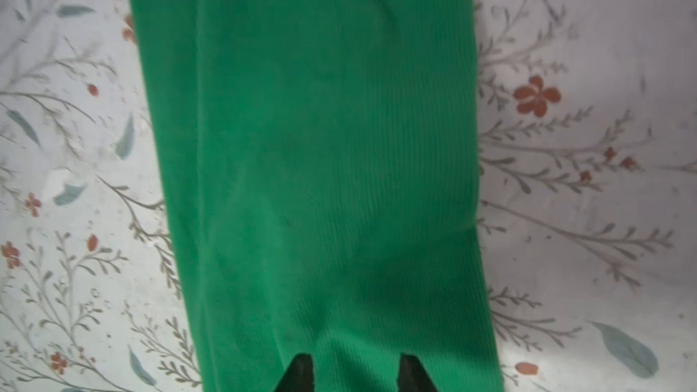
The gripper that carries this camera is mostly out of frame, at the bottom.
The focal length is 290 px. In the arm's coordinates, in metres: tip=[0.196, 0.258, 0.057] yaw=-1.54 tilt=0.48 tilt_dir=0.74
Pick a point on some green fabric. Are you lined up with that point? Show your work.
Green fabric: at (308, 54)
Going straight down, the gripper lands at: (383, 312)
Error right in the image ≈ -0.027 m
Error up in the image ≈ 0.104 m
Image right, in the arm's axes = (cos(yaw), sin(yaw)) = (cos(-1.54), sin(-1.54)) = (0.031, -1.000)
Image up, in the arm's axes = (-sin(yaw), cos(yaw)) = (1.000, 0.031)
Move = error right × image right + error up × image up = -0.027 × (0.031, -1.000) + 0.104 × (1.000, 0.031) = (0.103, 0.030) m
Target = tip + move = (0.196, 0.258) + (0.103, 0.030) = (0.299, 0.288) m
Distance to move = √(0.103² + 0.030²) = 0.107 m
Lined up (within 0.02 m)? 0.107 ≥ 0.02, so no
